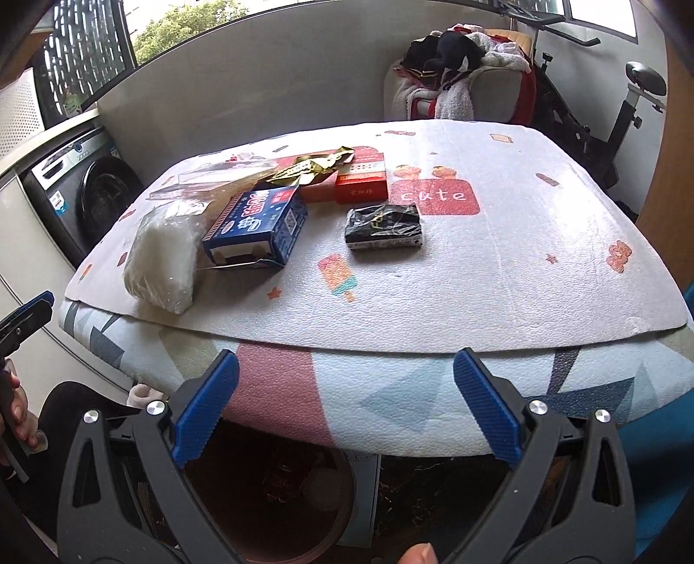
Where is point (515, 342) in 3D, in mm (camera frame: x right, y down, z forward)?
(107, 41, 142)

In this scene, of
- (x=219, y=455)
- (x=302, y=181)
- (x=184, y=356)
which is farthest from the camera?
(x=219, y=455)

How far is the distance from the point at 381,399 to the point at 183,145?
1375 millimetres

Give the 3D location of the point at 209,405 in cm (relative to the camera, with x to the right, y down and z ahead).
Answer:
(-5.0, 4.6, 7.9)

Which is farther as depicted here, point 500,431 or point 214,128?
point 214,128

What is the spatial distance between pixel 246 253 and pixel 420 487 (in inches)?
22.66

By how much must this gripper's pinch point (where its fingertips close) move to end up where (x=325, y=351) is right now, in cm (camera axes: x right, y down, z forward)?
(-1.6, 1.2, 4.2)

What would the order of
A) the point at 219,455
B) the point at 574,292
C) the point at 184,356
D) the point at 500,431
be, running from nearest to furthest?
the point at 500,431 → the point at 574,292 → the point at 184,356 → the point at 219,455

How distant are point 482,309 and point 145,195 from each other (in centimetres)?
75.4

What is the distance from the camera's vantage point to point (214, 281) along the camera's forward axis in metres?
0.238

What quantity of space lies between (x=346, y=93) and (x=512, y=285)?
4.177ft

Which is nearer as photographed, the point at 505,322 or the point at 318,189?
the point at 505,322

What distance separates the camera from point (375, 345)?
0.165 metres

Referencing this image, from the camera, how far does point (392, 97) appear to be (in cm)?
101.0

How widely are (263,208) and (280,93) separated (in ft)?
3.651

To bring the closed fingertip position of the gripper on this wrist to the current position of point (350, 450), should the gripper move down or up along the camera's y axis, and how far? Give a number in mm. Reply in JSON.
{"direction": "down", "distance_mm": 66}

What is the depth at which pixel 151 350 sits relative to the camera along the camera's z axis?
197 millimetres

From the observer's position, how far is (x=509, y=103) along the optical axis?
0.727 metres

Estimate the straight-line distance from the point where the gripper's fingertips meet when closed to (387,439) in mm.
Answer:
59

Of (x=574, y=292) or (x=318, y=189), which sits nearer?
(x=574, y=292)

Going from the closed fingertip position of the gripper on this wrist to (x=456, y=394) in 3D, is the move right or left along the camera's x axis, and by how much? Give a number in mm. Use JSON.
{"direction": "right", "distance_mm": 62}

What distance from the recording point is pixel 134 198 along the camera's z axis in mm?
901

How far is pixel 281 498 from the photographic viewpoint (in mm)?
366

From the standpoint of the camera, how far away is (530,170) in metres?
0.284

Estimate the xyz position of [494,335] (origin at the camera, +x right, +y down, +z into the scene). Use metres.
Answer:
(0.094, 0.037, 0.150)

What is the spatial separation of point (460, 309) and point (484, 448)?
94 mm

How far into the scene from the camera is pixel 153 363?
189 mm
